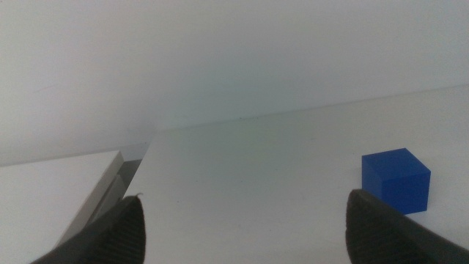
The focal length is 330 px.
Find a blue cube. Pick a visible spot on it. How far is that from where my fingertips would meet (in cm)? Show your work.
Where the fingertips would meet: pixel (248, 213), depth: about 11.9 cm
Blue cube: pixel (396, 180), depth: about 33.4 cm
Ahead = object depth - fingertip depth = 33.4 - 11.9 = 21.5 cm
Right of the fingertips: about 15.5 cm
Down from the fingertips: about 1.8 cm
Straight-line distance = sqrt(ahead^2 + right^2 + down^2) = sqrt(21.5^2 + 15.5^2 + 1.8^2) = 26.6 cm
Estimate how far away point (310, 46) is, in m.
0.58
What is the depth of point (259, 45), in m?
0.58
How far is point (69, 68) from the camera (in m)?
0.60
